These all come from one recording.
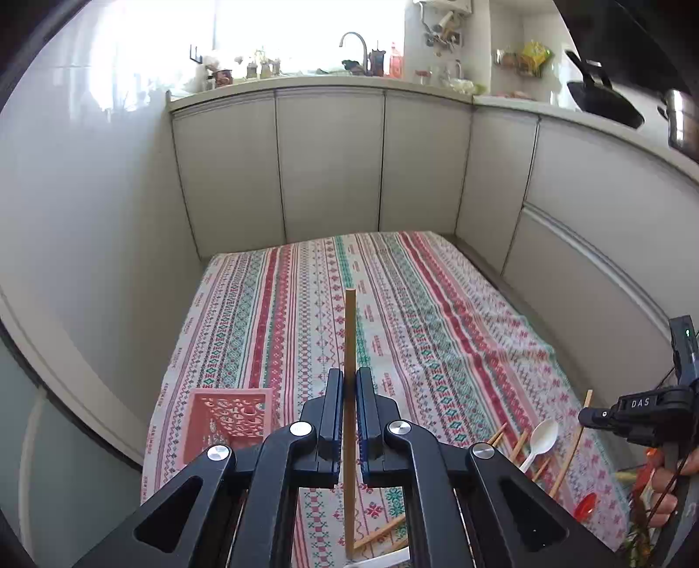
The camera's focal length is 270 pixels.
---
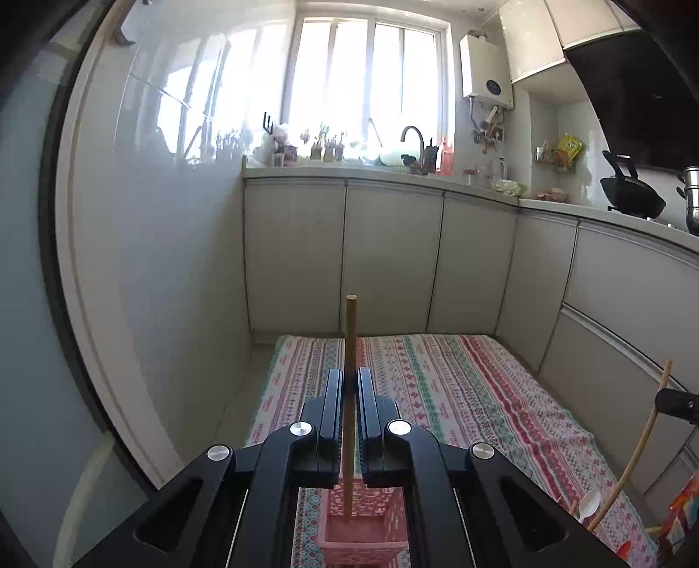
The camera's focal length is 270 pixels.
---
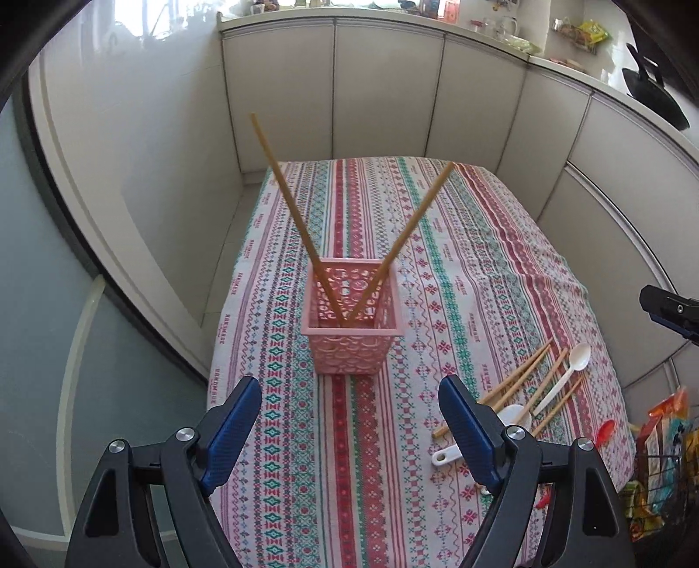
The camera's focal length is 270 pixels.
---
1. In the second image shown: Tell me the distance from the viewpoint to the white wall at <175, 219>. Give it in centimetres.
Approximately 48.1 cm.
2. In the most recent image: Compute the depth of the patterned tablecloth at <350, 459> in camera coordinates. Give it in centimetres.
Approximately 23.2 cm.
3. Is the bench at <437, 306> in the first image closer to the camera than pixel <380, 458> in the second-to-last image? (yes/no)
No.
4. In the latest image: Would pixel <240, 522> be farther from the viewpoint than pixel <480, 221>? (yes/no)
No.
